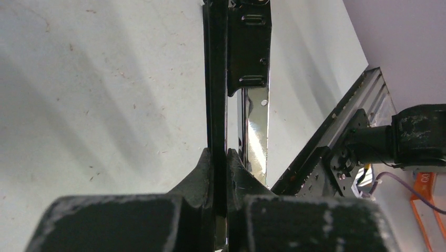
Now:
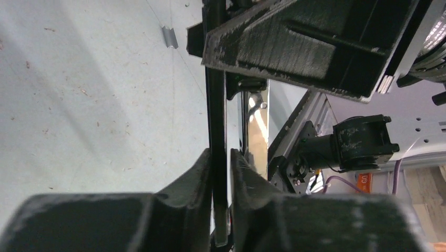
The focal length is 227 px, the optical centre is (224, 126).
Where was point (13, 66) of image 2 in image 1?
[58, 49]
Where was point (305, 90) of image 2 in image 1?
[360, 73]
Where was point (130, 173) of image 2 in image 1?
[164, 156]
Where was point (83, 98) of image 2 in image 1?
[121, 80]
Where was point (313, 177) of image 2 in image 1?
[361, 171]
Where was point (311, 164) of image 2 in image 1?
[360, 157]
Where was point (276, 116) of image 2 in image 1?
[322, 102]
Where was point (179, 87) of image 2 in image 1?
hidden
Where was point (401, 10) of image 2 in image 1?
out of view
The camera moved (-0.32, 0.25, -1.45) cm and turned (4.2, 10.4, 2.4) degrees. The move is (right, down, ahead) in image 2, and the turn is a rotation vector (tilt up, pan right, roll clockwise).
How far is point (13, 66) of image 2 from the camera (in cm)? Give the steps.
Match in image 1: (58, 49)
Lens distortion: small
Without the rotation = (58, 49) rotated by (-4.2, -10.4, -2.4) degrees = (-14, 65)
Shift in x = -14 − 13 = -27 px
Pixels from centre = -14 − 224 = -238 px
Depth = (focal length × move right − pixels from centre × move ahead) / shift = (227 × (-0.32) − (-238) × (-1.45)) / (-27) = (-72.64 − 345.1) / (-27) = -417.74 / (-27) = 15.5 cm
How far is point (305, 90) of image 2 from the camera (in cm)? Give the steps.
Match in image 1: (360, 73)
Lens distortion: small
Without the rotation = (360, 73) rotated by (-4.2, -10.4, -2.4) degrees = (306, 90)
Shift in x = 306 − 305 = 1 px, too small to triangulate
Depth by eye ≈ 58.2 cm
